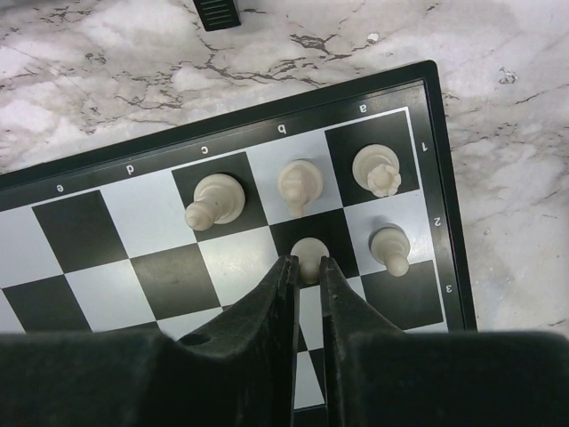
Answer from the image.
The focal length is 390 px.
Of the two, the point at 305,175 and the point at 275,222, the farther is the point at 275,222.
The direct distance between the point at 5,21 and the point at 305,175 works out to 14 centimeters.
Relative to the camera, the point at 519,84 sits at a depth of 15 centimeters.
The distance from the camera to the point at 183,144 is 16 centimeters.
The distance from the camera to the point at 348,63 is 16 centimeters.
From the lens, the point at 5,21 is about 17 centimeters away.
